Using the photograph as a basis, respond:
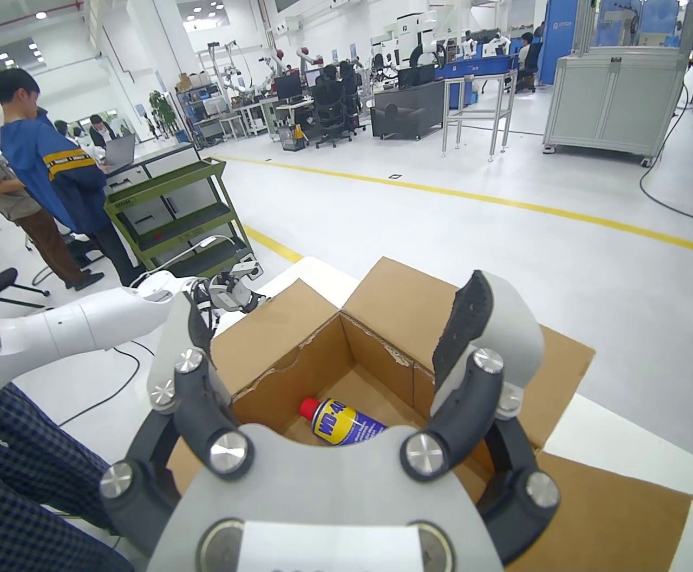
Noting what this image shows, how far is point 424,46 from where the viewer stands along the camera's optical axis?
3112 mm

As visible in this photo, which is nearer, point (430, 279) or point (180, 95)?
point (430, 279)

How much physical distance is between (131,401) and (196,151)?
142.8 cm

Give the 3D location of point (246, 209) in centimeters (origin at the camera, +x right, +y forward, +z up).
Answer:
(-97.4, 273.9, 68.6)

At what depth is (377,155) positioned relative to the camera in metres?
3.43

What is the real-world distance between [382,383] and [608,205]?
2.36m

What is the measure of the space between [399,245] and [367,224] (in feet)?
1.30

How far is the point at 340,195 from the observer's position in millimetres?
2640

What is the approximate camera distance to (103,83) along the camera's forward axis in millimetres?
4498

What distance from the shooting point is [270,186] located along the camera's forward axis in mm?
3176

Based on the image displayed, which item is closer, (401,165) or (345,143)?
(401,165)

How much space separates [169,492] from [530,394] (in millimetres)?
329

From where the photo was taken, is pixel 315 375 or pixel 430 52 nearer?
pixel 315 375

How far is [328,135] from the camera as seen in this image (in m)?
4.12

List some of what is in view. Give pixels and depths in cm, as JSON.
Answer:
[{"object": "spray can", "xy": [345, 424], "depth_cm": 37.7}, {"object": "green cart", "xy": [178, 215], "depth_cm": 160.5}]

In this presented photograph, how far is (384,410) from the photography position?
1.465 ft

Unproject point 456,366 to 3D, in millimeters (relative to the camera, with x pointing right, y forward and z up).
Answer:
(37, 78, -29)

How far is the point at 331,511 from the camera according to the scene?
50mm
